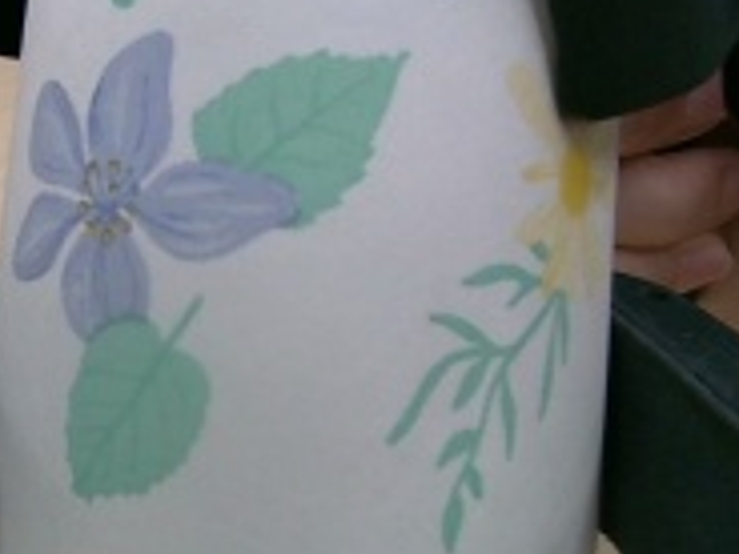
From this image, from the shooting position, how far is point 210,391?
6.3cm

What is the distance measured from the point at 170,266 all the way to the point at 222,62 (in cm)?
1.5

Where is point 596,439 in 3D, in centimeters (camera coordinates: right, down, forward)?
(1.8, 1.4, 7.9)

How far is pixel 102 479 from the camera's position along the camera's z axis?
6.5 centimetres

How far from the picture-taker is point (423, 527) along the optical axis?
0.220ft

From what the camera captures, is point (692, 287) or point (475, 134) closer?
point (475, 134)

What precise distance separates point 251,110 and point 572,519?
0.142 feet

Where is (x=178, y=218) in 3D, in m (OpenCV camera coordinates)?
(-0.014, -0.004, 0.061)

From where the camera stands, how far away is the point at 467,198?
0.209 feet

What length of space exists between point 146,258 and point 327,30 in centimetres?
2.1

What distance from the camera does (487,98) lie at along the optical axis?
0.206 feet

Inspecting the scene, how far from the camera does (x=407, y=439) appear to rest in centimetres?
6.5

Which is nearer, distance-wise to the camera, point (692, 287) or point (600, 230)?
point (600, 230)

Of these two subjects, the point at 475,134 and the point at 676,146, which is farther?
the point at 676,146

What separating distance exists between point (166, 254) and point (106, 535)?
2.3 centimetres

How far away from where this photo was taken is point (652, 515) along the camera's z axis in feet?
0.271

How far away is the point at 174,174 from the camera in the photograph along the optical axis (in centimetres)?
6.1

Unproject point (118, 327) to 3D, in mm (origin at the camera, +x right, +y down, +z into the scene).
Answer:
(-19, 4, 64)

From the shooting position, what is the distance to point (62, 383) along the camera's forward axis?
0.066 m

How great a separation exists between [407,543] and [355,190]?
27mm
